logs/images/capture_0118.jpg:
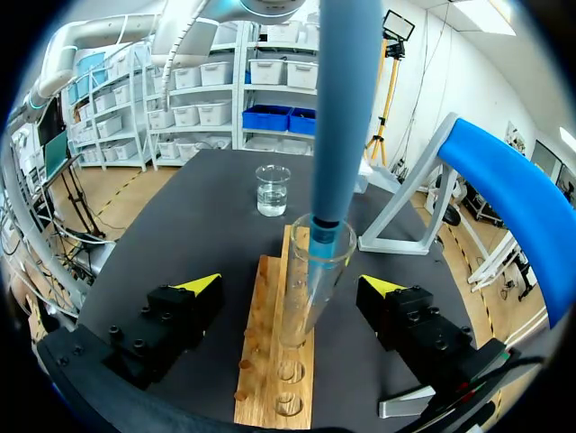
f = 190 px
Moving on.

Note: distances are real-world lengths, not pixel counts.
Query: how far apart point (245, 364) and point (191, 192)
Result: About 385 millimetres, straight-line.
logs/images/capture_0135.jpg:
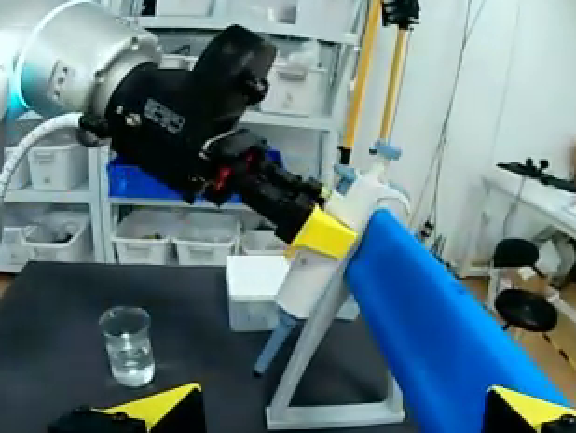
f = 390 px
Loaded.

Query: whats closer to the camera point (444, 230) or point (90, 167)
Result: That's point (90, 167).
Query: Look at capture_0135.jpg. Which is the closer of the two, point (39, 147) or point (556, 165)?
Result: Point (39, 147) is nearer.
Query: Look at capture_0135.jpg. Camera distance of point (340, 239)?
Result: About 257 millimetres from the camera.
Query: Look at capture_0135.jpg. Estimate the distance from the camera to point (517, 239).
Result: 1612 millimetres.
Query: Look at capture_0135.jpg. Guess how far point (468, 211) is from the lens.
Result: That's 2680 millimetres.
